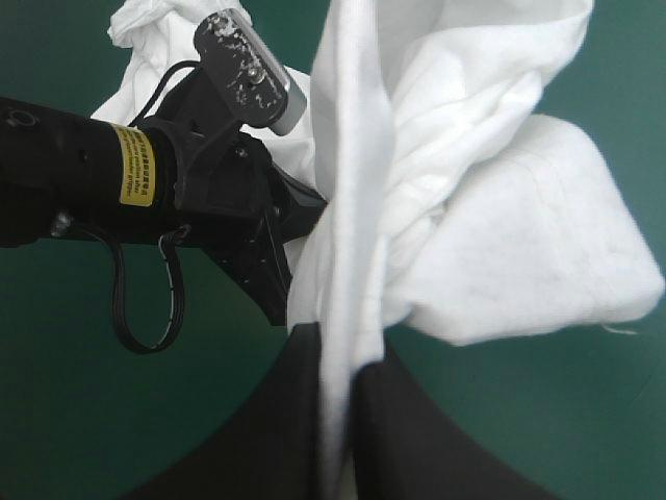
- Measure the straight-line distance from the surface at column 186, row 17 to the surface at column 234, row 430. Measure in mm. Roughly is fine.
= 404
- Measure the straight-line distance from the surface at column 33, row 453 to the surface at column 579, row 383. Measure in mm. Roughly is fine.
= 474
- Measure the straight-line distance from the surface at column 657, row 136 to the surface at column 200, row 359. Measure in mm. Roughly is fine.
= 343
